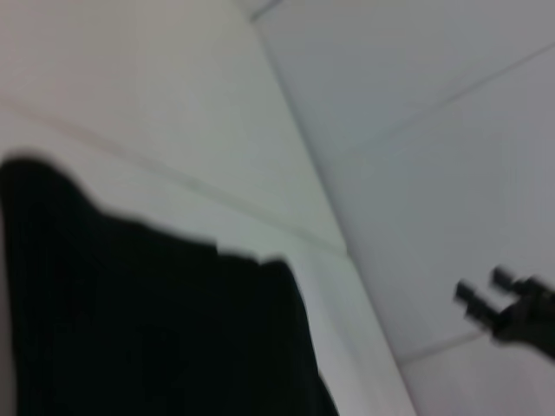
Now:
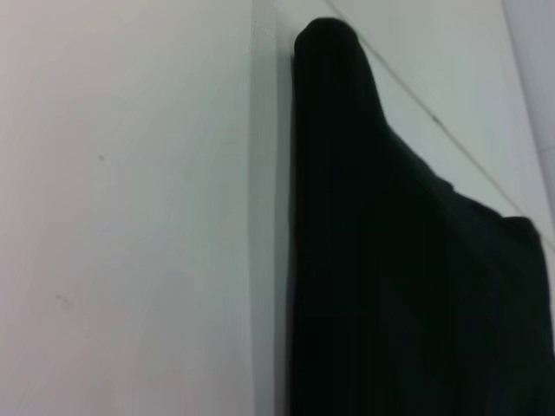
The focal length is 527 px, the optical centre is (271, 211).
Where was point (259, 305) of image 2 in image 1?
out of view
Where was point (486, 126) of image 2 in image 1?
[259, 152]
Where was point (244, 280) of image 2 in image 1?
out of view
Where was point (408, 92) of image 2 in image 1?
[161, 149]
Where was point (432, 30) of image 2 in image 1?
[185, 81]
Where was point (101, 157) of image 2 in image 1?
out of view
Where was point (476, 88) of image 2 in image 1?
[245, 121]
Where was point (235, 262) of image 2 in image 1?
out of view
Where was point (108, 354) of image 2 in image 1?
out of view
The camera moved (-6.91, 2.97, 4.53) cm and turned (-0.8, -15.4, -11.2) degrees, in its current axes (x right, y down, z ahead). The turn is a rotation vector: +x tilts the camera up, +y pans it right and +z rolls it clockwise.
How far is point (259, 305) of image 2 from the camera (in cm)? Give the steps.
Match in image 1: out of view, so can't triangulate
Depth ≈ 21.0 cm
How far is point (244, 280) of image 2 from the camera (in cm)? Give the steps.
Match in image 1: out of view, so can't triangulate
Depth ≈ 20.6 cm
